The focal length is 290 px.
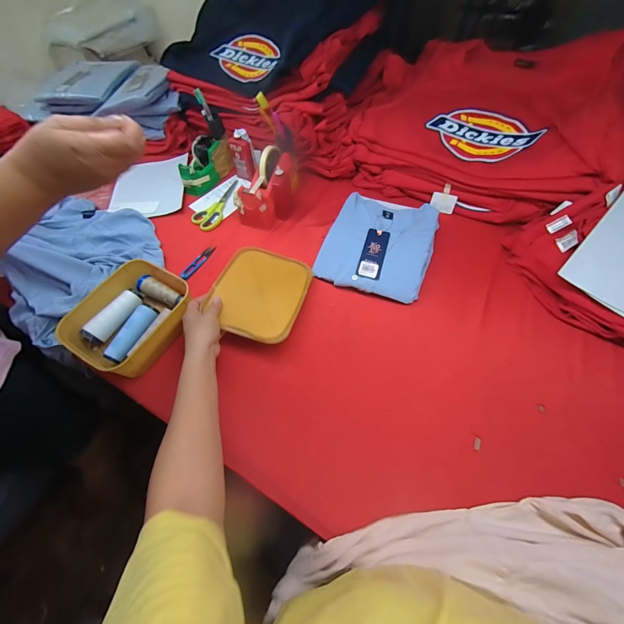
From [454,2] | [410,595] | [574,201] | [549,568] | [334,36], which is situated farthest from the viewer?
[454,2]

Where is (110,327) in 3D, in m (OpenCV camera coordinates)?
(-0.372, 0.028, 0.527)

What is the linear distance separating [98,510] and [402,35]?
6.662 feet

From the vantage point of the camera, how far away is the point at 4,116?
0.859 m

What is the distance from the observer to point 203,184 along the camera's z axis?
2.444ft

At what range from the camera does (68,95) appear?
0.825 meters

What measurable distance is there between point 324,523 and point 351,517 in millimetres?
40

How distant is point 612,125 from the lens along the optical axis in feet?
1.556

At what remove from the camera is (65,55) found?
1086 mm

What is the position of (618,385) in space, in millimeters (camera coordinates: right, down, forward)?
(486, 116, 453)

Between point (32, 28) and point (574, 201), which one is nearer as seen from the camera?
point (574, 201)

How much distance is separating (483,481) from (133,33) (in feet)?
5.877

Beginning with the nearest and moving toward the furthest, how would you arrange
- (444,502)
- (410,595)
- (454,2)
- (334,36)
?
(410,595)
(444,502)
(334,36)
(454,2)

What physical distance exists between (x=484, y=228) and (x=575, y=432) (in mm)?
423

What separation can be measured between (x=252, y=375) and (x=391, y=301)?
295 millimetres

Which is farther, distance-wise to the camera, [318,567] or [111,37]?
[111,37]

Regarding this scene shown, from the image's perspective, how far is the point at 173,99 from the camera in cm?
83.7

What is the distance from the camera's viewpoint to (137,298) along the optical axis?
1.837 ft

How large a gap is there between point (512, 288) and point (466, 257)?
0.105m

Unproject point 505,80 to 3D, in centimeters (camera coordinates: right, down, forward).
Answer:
(44.3, -53.0, 65.4)

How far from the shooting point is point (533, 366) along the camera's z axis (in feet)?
1.535

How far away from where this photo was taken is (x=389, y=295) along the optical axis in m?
0.551
